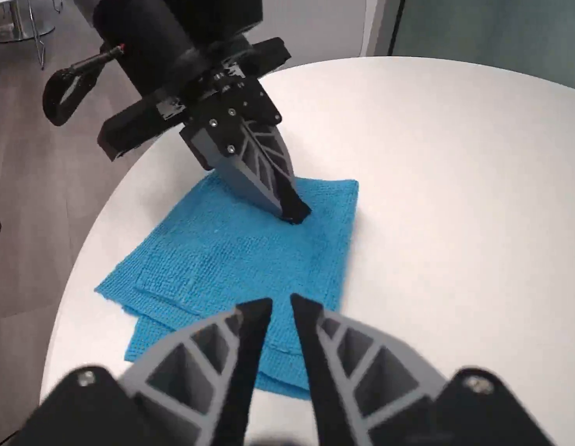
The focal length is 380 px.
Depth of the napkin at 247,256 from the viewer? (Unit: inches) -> 9.0 in.
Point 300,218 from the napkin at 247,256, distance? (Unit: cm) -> 4.7 cm.
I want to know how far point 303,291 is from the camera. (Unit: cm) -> 21.3 cm.
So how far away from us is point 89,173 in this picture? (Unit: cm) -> 150.4 cm.
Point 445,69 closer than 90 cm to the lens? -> Yes.
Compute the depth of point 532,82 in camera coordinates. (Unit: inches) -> 22.8 in.
